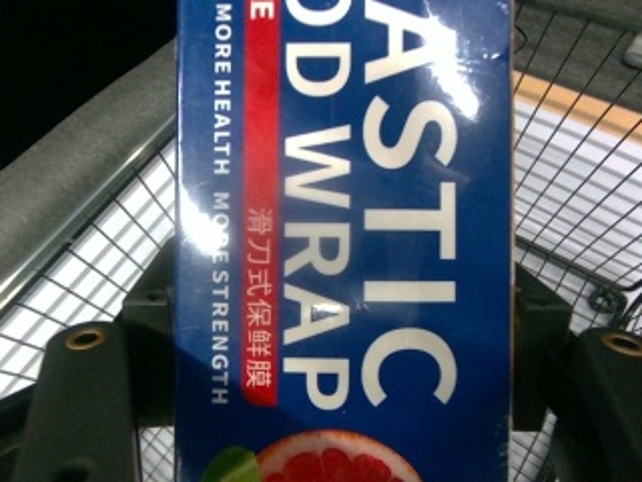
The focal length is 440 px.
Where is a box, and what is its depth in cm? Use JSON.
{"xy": [348, 231], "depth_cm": 6.2}
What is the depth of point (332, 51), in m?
0.065
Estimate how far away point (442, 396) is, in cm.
6.4
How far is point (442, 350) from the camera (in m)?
0.063
